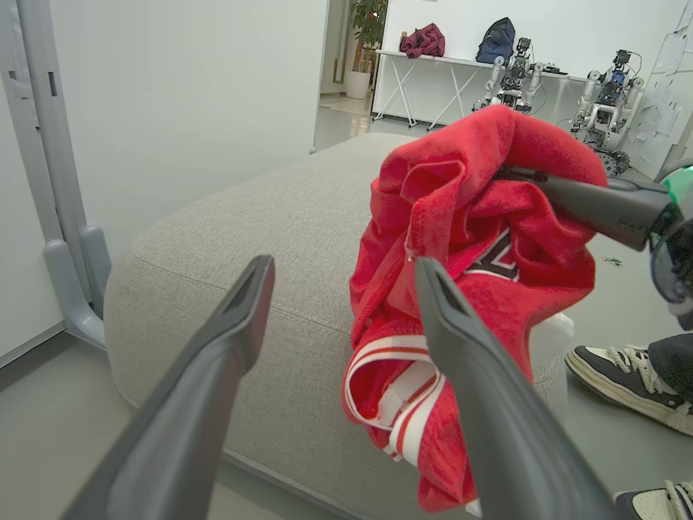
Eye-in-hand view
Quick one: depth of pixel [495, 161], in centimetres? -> 16.5
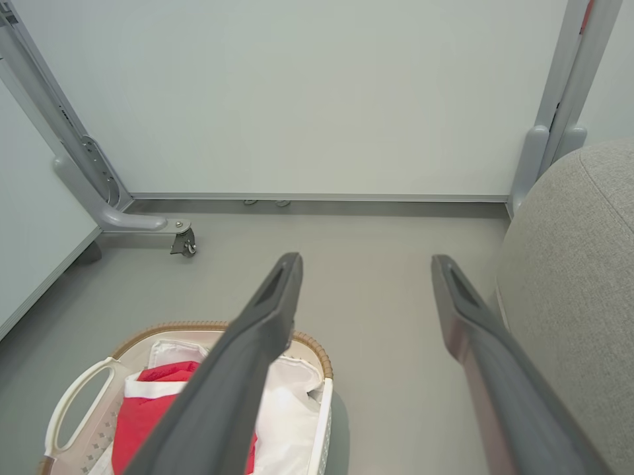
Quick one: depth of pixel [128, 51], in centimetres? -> 62.2
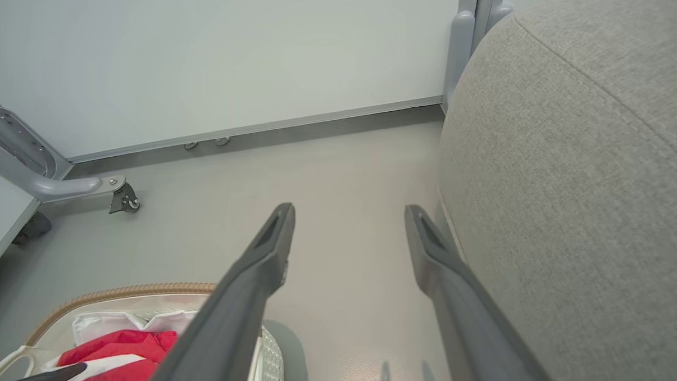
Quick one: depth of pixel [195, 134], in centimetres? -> 62.7
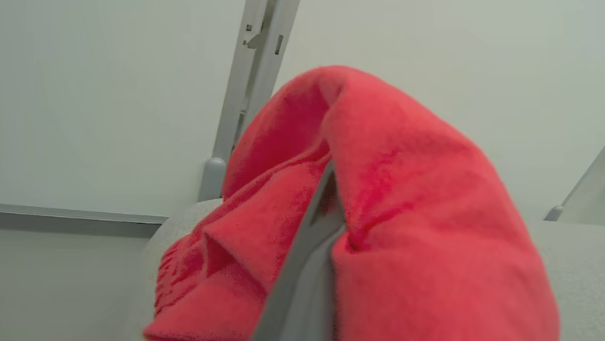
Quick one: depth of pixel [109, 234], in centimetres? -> 81.2
